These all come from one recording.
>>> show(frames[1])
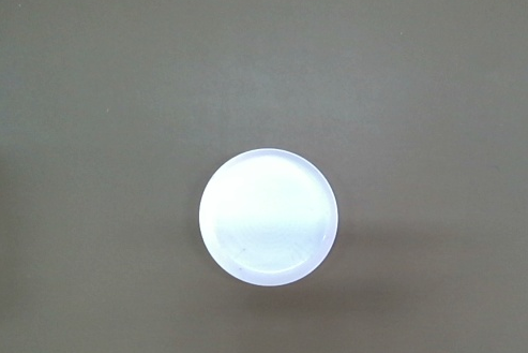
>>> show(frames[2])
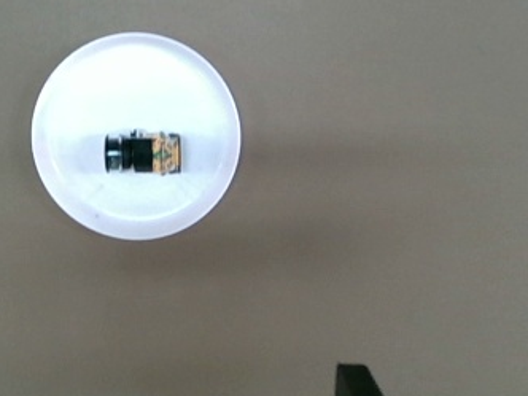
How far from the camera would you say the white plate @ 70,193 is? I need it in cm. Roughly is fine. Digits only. 56
